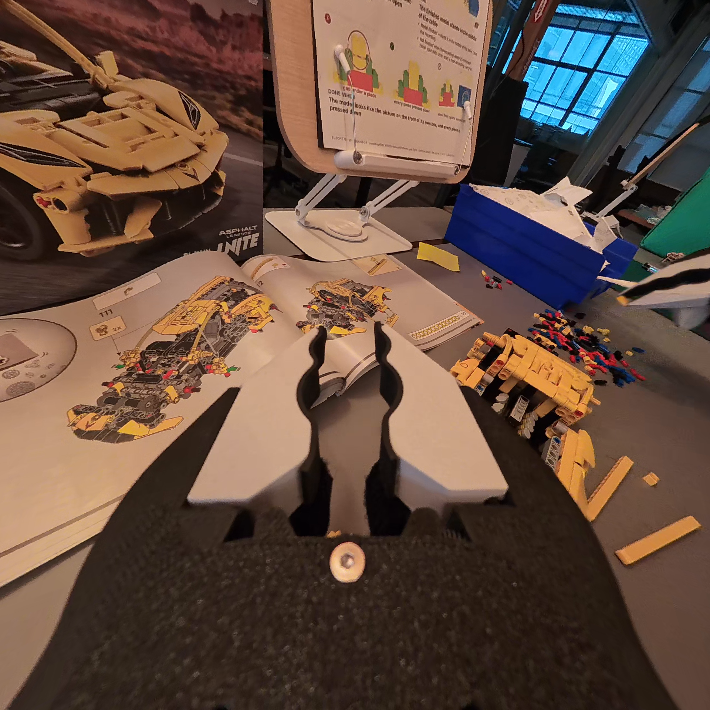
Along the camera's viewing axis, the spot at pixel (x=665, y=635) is 18.5 cm out.
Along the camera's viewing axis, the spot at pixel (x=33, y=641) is 12.4 cm out.
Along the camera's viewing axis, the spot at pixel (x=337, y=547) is 5.2 cm out.
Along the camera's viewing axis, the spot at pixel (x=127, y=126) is 22.1 cm out.
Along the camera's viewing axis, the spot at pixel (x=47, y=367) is 20.7 cm out.
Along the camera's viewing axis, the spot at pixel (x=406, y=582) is 4.7 cm out.
